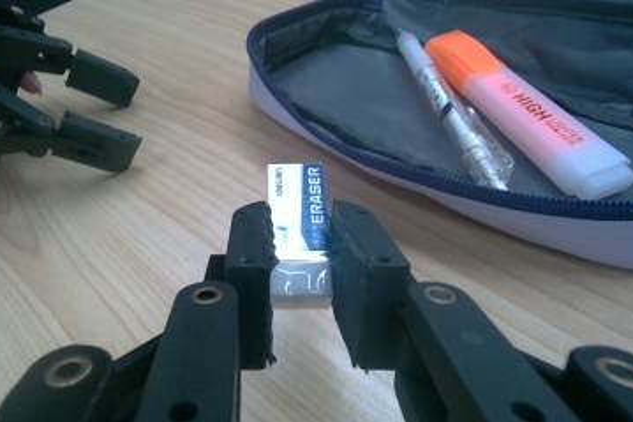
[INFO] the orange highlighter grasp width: 25 millimetres.
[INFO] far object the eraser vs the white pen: The white pen.
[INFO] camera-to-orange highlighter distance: 173 millimetres.
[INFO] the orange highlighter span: 120 millimetres.
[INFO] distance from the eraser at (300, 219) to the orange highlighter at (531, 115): 142 millimetres.
